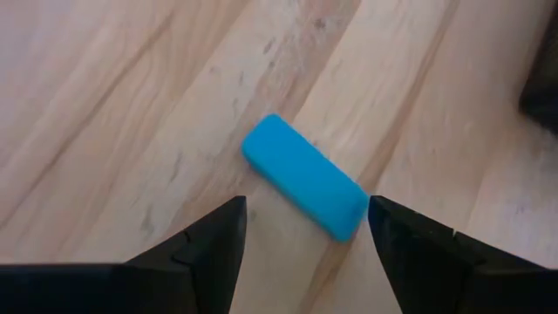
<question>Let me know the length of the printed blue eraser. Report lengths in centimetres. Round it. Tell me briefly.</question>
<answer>The actual length of the printed blue eraser is close to 6 cm.</answer>
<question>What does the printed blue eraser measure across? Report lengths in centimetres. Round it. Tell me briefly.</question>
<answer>The printed blue eraser is approximately 2 cm in width.</answer>
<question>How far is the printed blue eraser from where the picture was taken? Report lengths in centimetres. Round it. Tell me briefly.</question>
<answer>The z-distance from the camera to the printed blue eraser is 11 cm.</answer>
